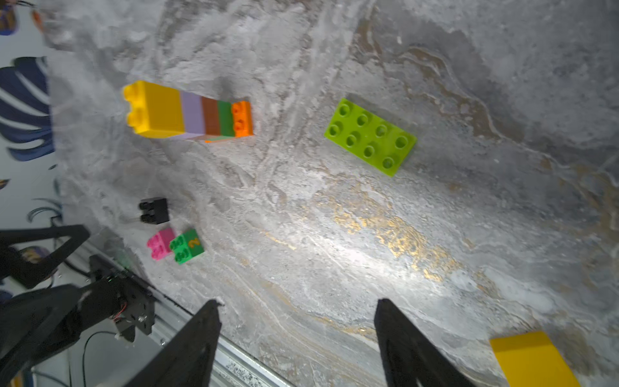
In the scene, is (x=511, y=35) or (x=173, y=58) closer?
(x=511, y=35)

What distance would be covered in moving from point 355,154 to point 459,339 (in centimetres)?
15.5

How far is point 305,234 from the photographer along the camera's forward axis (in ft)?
0.706

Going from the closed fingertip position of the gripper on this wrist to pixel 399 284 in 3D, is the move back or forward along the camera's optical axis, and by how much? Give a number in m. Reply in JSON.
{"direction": "forward", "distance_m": 0.086}

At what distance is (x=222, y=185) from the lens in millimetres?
257

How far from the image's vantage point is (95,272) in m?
0.407

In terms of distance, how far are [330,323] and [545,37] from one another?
9.94 inches

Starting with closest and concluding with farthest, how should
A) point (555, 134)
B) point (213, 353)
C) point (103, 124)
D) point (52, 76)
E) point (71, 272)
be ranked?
1. point (213, 353)
2. point (555, 134)
3. point (103, 124)
4. point (52, 76)
5. point (71, 272)

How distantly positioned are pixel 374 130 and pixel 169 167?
0.270 m

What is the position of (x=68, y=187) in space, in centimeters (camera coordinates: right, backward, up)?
(-47.1, -44.1, 0.3)

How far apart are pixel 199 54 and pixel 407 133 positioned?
23.7 centimetres

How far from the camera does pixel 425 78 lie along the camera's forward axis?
0.511 feet

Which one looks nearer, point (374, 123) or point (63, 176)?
point (374, 123)

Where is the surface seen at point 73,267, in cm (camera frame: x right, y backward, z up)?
(-48.2, -46.1, -15.7)

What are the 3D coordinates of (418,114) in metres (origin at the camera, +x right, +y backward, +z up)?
(0.088, -0.160, 0.051)

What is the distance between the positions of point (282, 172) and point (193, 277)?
0.662 ft

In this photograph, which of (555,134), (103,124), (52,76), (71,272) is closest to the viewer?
(555,134)

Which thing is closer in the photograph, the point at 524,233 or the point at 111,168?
the point at 524,233

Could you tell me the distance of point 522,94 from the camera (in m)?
0.134

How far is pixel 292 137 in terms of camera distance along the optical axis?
20.9cm

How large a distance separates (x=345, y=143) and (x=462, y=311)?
0.484 ft

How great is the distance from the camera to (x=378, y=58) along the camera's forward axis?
6.60 inches

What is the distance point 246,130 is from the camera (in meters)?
0.220

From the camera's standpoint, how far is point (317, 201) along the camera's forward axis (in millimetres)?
205

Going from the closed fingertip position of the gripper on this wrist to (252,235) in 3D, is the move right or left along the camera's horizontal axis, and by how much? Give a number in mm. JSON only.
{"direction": "left", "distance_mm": 54}

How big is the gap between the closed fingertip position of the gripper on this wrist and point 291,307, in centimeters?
15.5

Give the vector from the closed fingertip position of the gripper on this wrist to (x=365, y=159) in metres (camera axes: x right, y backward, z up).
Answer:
(0.051, -0.075, 0.072)
